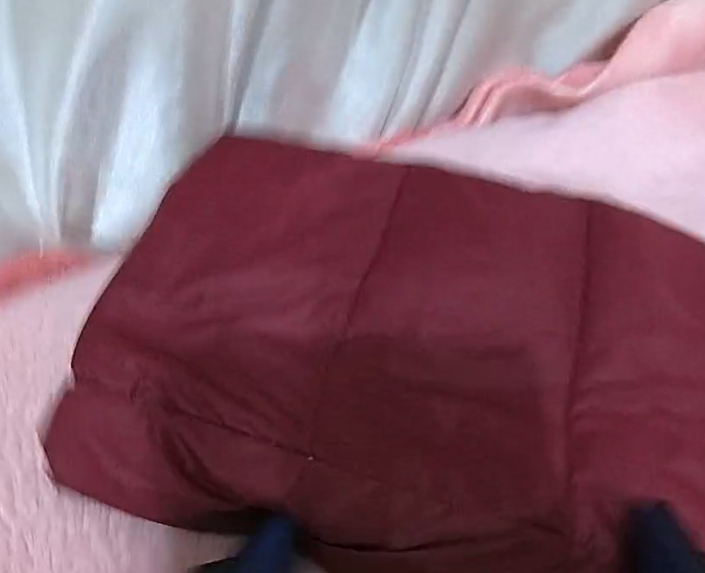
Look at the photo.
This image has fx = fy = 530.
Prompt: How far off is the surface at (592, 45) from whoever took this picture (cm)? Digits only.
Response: 22

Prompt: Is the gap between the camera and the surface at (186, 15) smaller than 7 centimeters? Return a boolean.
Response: False

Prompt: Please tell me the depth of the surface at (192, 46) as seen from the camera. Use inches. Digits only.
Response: 6

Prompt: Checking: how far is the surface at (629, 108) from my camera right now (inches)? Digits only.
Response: 8

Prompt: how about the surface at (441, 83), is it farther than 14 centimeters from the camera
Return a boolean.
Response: True

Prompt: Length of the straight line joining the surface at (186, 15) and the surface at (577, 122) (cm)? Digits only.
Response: 15

